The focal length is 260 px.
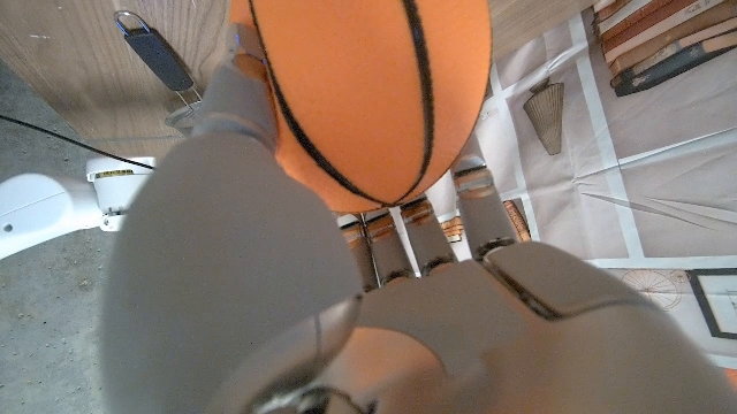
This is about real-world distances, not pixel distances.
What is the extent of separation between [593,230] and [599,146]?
139mm

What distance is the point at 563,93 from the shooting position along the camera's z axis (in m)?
0.47

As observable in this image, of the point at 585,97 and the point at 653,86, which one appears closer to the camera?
the point at 653,86

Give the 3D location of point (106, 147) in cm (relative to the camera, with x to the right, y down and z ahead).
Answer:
(-54.4, -12.8, 54.4)

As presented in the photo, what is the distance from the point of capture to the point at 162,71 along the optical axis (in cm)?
32.2

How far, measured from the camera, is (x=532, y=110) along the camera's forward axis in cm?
51.7

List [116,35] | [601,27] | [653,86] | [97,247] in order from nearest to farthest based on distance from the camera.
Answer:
[116,35] < [653,86] < [601,27] < [97,247]

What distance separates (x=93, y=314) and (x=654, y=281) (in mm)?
1172

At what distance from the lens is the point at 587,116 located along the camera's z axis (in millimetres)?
443

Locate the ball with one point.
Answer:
(369,93)

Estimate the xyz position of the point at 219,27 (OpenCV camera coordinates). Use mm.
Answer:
(-163, -195, 291)

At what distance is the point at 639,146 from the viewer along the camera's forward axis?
0.40 metres

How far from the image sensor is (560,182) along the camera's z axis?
498 millimetres

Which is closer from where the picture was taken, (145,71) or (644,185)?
(145,71)

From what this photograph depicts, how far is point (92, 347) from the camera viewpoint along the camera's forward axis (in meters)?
0.63

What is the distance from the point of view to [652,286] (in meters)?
0.42

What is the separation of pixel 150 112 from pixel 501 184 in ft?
2.35

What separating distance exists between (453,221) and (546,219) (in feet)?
0.76
